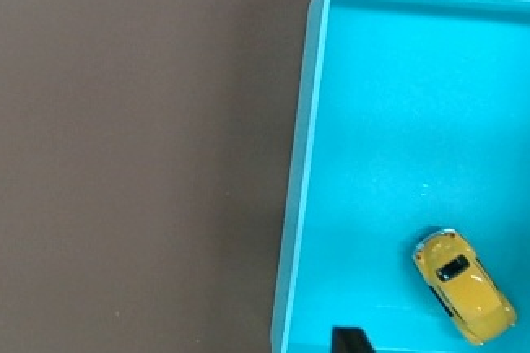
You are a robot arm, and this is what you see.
End to end, the car spans about 9.5 cm.
The true width of the car is 4.4 cm.
